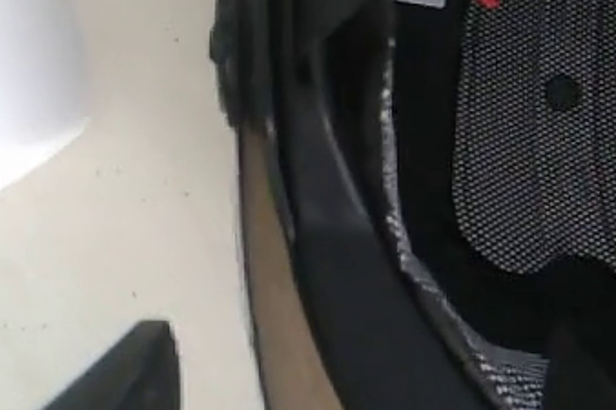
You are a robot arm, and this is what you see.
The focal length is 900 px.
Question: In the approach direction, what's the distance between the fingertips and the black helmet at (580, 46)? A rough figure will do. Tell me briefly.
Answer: About 0.19 meters along the axis.

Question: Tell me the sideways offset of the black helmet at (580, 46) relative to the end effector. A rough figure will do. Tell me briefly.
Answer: Roughly 0.08 meters right.

